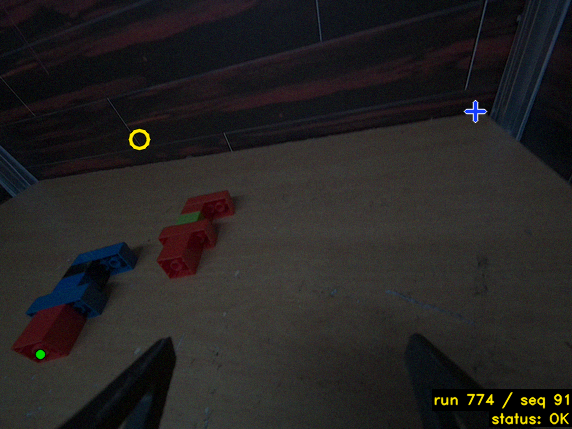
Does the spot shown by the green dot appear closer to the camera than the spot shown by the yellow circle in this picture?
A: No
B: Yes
B
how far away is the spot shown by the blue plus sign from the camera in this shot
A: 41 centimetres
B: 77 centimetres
A
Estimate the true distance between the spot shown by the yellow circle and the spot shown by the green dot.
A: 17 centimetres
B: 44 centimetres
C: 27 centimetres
B
